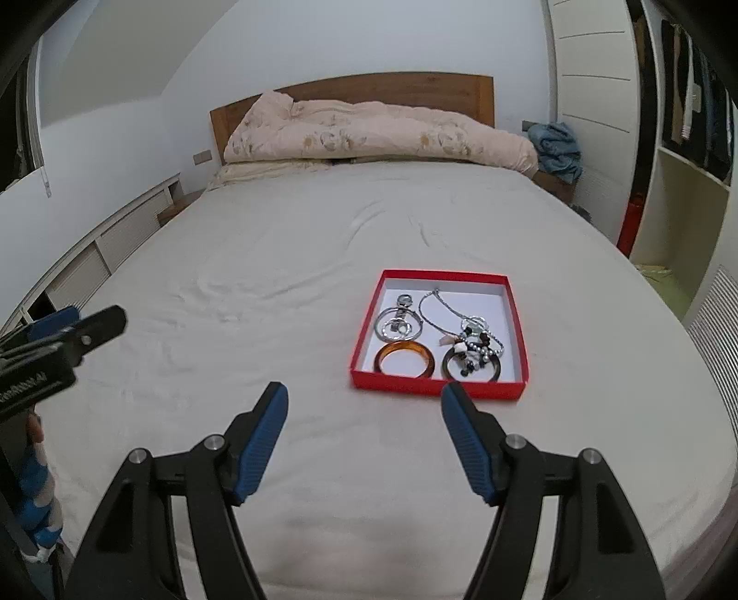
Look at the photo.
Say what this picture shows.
A gripper's two fingers are over a bed where a red-edged box of jewelry is lying.
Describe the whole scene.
A bed with a pale sheet fills most of a bedroom, with a floral quilt folded up by the wooden headboard. A shallow red-edged box of bangles and other jewelry sits on the bed, with two dark gripper fingers in front of it. Clothes hang in an open wardrobe on the right.
Is point (313, 131) at less than 3 m from the camera?
Yes.
How far do you reckon the point at (399, 321) is from the pink quilt at (378, 134) (meters)? Just the number.
1.105
Can you tell how far the shallow red box at (514, 324) is from the camera (meters)? Just the number.
0.345
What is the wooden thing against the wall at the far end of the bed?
A headboard
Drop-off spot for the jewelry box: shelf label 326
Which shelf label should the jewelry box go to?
The jewelry box should go to shelf label 326.
Report the depth value at the blue cloth at (556, 146). (Unit: meters) Just the number.
1.149
